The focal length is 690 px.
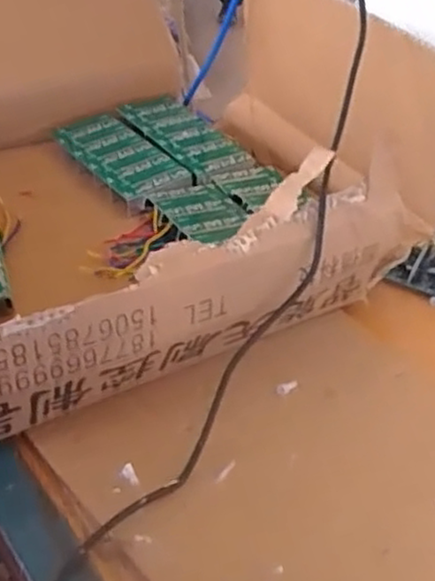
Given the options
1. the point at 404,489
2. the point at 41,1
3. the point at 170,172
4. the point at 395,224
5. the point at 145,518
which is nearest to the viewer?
the point at 145,518

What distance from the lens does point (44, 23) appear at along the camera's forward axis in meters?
0.814

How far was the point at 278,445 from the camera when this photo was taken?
556 millimetres

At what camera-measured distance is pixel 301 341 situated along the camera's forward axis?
0.660 meters

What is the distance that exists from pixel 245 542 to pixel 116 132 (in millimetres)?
484

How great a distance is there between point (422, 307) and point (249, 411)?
262 millimetres

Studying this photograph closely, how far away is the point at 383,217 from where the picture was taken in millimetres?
635

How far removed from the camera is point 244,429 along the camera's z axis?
56.4cm

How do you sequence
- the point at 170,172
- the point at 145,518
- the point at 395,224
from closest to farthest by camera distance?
1. the point at 145,518
2. the point at 395,224
3. the point at 170,172

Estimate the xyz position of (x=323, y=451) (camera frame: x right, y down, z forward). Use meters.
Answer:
(0.082, 0.127, 0.556)

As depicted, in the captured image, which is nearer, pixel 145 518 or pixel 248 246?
pixel 145 518

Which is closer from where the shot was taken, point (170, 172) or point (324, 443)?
point (324, 443)

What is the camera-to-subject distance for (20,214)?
2.244ft

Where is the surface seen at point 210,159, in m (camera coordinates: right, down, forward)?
(-0.009, -0.144, 0.770)

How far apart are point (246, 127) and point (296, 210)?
352 mm

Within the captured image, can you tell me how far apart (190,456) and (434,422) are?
21.1 centimetres

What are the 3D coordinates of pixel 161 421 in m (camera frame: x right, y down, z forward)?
(-0.046, 0.105, 0.554)

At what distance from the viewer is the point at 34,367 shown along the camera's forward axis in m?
0.470

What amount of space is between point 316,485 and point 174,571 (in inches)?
5.18

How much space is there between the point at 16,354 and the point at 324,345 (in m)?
0.307

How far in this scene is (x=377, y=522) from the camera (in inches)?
20.08

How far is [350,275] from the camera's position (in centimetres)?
66.0

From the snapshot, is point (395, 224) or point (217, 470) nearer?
point (217, 470)
